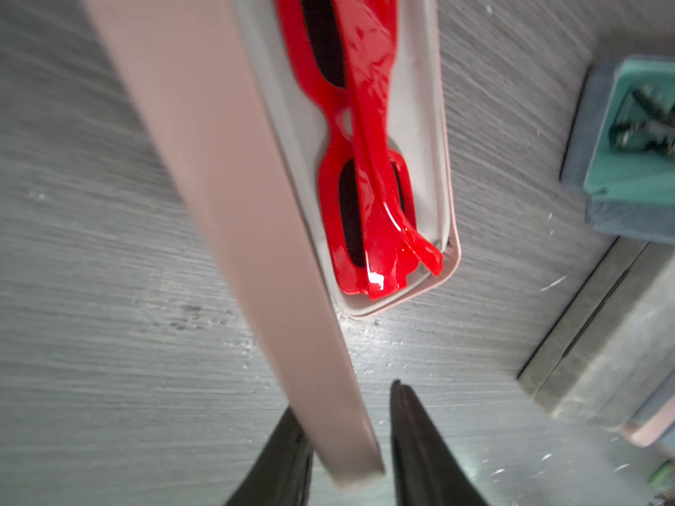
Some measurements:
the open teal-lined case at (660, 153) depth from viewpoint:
16.0 centimetres.
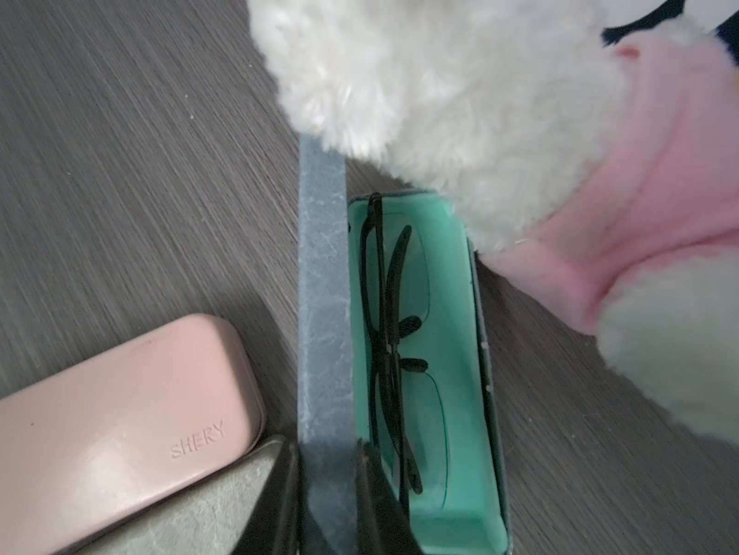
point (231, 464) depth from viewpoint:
13.1 centimetres.
